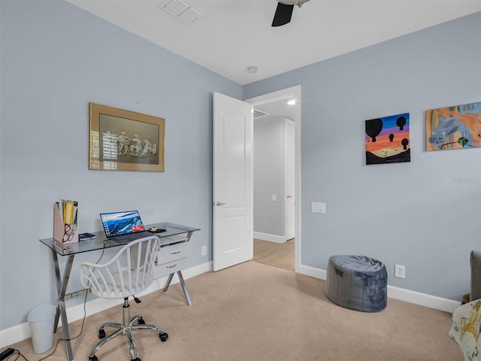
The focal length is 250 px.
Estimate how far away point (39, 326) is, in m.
1.795
